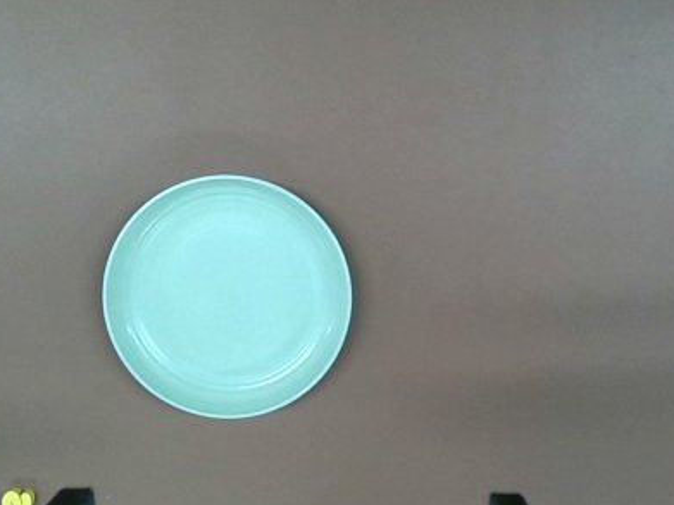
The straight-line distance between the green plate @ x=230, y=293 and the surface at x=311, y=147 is 0.138 meters.
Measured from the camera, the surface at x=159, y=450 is 0.574 meters away.
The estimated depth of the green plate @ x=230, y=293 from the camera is 0.554 meters.
